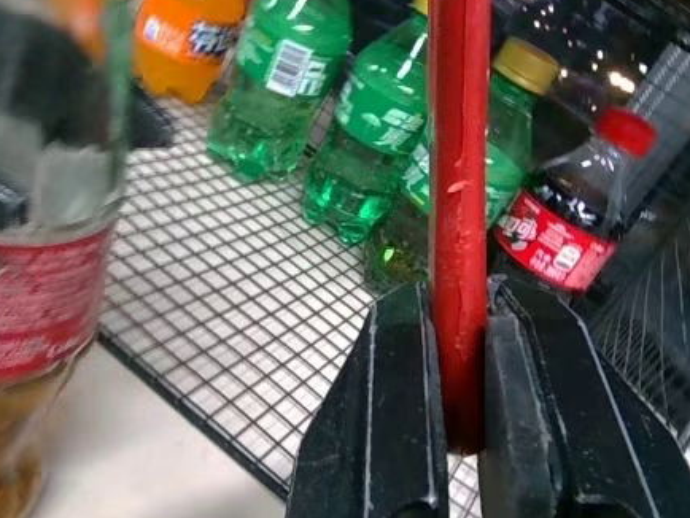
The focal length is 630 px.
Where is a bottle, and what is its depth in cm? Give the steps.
Position in the image: (296, 35)
Endpoints: (243, 31), (338, 72)
Apparent size = √((338 − 243)² + (72 − 31)²) = 103 px
Physical size ≈ 5.7 cm
Depth = focal length × physical size / apparent size = 630 × 5.7 / 103 = 34.9 cm
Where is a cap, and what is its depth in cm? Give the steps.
Position in the image: (519, 61)
Endpoints: (516, 84), (536, 48)
Apparent size = √((536 − 516)² + (84 − 48)²) = 41 px
Physical size ≈ 2.0 cm
Depth = focal length × physical size / apparent size = 630 × 2.0 / 41 = 30.7 cm
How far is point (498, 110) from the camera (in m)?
0.32
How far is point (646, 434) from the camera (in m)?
0.06
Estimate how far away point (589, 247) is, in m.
0.32
